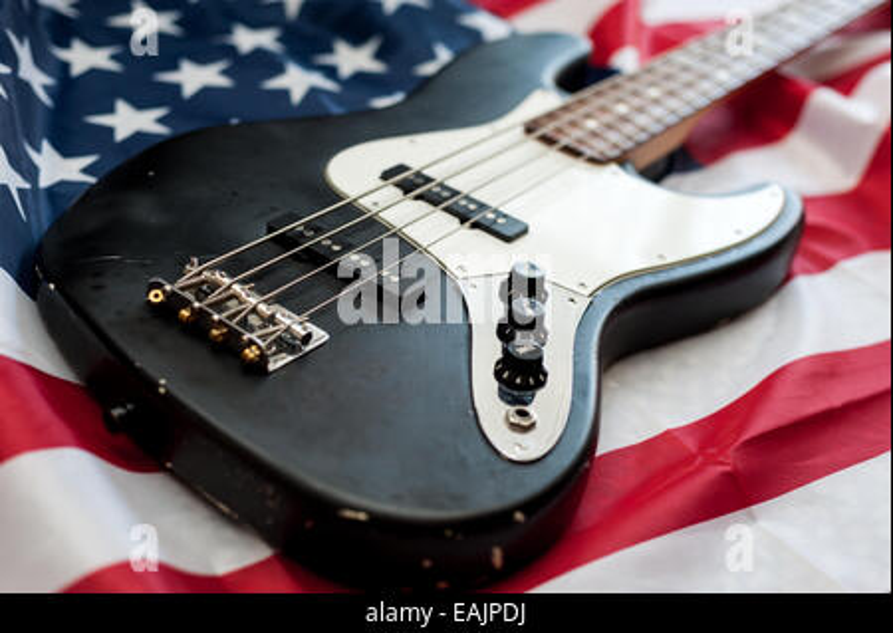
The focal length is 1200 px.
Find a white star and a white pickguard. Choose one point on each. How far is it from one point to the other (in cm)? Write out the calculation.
White star: pixel (131, 120), depth ≈ 81.1 cm
White pickguard: pixel (558, 239), depth ≈ 66.9 cm
Offset in the image plane ≈ 29.0 cm
Depth offset = 81.1 - 66.9 = 14.2 cm
Total distance = sqrt(offset in the image plane^2 + depth offset^2) = sqrt(29.0^2 + 14.2^2) = 32.3 cm
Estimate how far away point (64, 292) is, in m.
0.583
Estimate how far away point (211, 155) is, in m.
0.684
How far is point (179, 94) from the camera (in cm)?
84.9
